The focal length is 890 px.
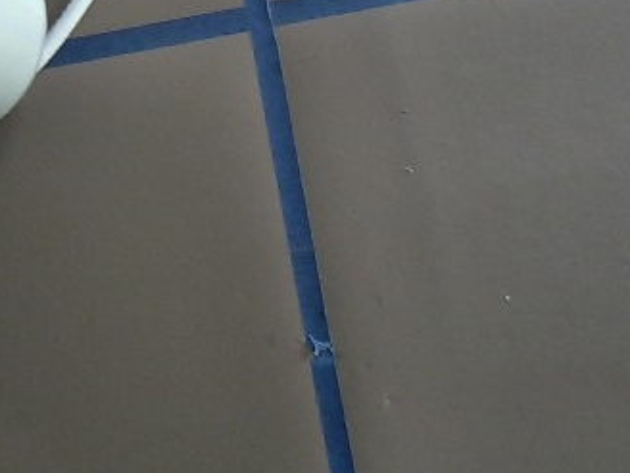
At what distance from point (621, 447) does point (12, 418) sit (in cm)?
24.4

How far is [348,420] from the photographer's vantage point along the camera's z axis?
362 millimetres

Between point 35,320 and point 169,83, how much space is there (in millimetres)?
109

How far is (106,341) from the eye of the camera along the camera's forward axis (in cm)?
35.7

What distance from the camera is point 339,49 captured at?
0.345 metres

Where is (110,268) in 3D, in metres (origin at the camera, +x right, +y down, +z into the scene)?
(-0.082, 0.013, 0.353)

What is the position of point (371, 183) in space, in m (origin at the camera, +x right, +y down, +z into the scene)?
(0.022, -0.021, 0.352)

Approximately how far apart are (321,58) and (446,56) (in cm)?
4.8

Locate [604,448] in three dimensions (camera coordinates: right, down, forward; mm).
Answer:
(114, 84, 365)

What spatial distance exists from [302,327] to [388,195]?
6.3 cm

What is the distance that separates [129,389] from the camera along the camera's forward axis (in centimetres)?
35.9

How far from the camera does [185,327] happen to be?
35.7 cm

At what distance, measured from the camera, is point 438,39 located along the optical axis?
1.133 ft

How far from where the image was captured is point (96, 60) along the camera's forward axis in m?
0.344

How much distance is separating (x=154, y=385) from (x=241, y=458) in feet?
0.150

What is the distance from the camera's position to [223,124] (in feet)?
1.140

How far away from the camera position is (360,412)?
1.188 feet

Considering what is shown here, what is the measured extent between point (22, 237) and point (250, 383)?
4.26 inches
